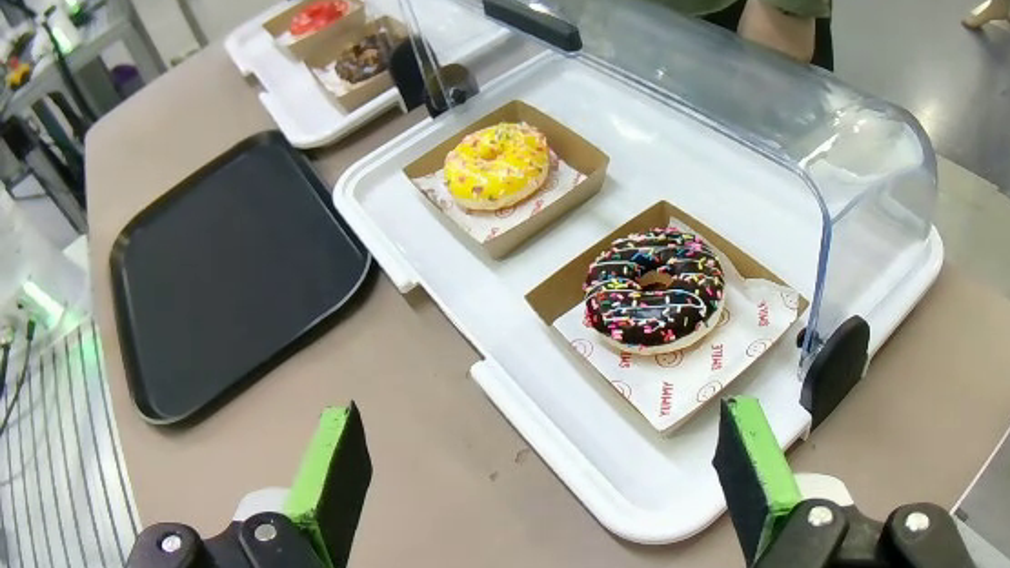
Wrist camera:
<question>Would a 0.04 m slot accommodate the sprinkled chocolate donut widthwise? Answer in JSON.</question>
<answer>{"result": false}</answer>
<question>Checking: how far is the sprinkled chocolate donut from my camera right now in metres? Answer in JSON.</question>
<answer>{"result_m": 0.409}</answer>
